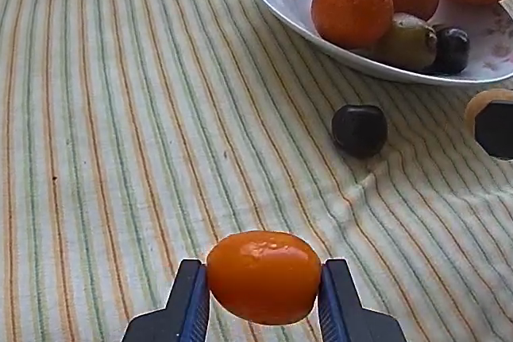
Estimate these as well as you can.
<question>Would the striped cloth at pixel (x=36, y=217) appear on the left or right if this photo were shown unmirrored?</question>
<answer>left</answer>
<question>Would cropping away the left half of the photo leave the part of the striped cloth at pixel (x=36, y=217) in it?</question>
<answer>no</answer>
